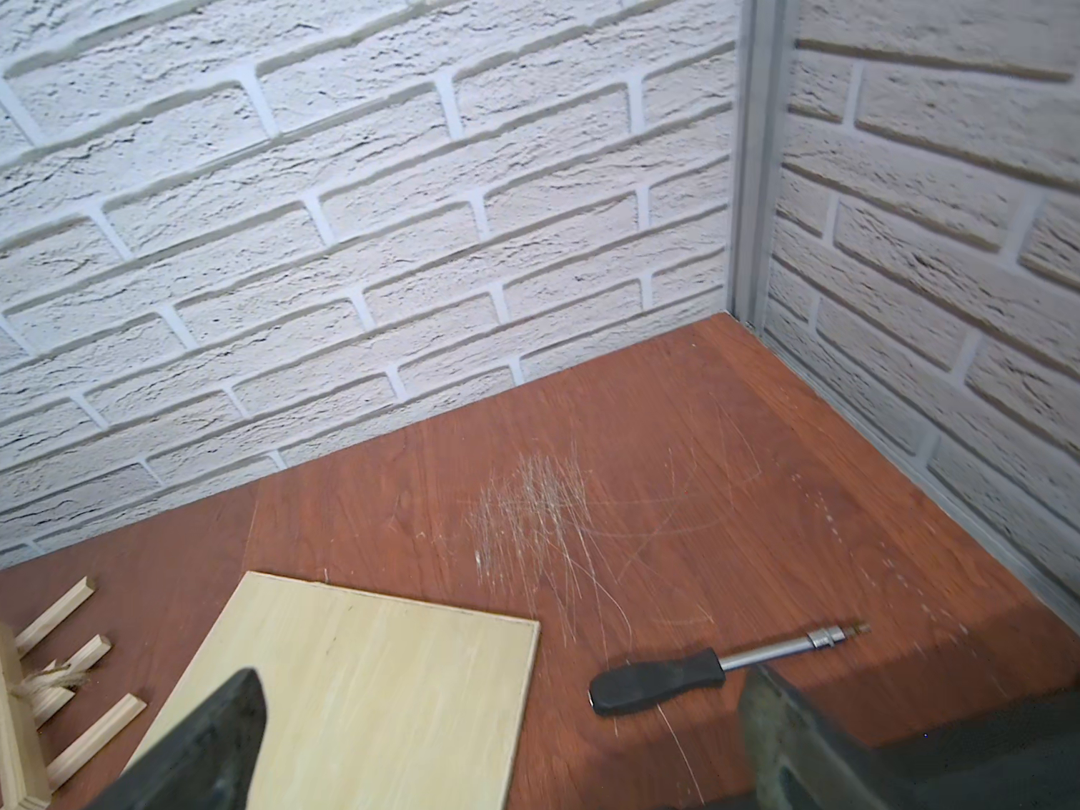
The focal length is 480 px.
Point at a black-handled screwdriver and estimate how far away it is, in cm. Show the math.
Pixel: (657, 680)
Edges: (589, 698), (848, 638)
Size in pixels = sqrt((848 - 589)^2 + (698 - 638)^2) = 266 px
Physical size ≈ 17.1 cm
Depth = focal length * physical size / size in pixels = 480 * 17.1 / 266 = 30.9 cm
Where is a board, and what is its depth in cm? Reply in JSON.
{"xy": [361, 705], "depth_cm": 35.9}
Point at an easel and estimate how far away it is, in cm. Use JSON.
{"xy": [11, 713], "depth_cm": 40.0}
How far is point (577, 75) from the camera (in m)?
0.410
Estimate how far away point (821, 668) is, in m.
0.305
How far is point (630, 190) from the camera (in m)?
0.477
